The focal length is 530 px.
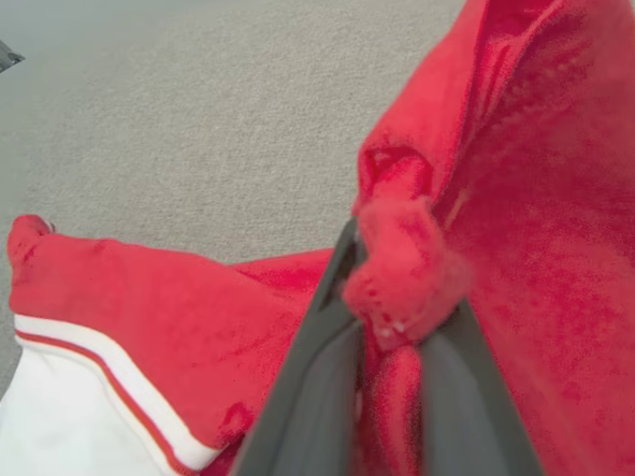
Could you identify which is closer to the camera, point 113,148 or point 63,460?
point 63,460

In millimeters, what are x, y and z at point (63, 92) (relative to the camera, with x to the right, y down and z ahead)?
(-228, -131, 486)

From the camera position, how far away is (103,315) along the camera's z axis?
0.825 ft

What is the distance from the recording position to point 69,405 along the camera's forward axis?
9.61 inches

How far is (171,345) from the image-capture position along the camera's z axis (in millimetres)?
225

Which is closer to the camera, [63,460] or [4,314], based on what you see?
[63,460]

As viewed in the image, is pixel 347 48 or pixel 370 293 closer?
pixel 370 293

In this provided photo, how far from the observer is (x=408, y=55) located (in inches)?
11.28

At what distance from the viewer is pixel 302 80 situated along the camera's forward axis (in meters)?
0.319

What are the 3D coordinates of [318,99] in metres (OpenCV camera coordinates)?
(0.000, -0.080, 0.302)

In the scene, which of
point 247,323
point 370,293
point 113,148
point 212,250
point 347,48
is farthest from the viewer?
point 113,148

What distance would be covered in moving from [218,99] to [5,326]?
18.5 cm

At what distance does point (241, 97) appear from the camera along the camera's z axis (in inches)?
13.33

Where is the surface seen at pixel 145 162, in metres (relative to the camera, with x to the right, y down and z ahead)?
(-0.110, -0.049, 0.349)

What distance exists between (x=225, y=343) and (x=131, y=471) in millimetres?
58

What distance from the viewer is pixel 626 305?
14.0cm

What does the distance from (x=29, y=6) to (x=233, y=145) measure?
0.891 metres

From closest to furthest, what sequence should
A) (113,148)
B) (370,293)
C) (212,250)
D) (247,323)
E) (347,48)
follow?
(370,293)
(247,323)
(212,250)
(347,48)
(113,148)

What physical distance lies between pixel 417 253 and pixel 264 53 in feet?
1.027

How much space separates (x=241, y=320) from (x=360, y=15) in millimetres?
222

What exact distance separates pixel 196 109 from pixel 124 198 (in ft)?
0.243

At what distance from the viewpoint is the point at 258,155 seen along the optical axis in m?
0.299

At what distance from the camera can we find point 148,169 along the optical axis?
34.4 centimetres
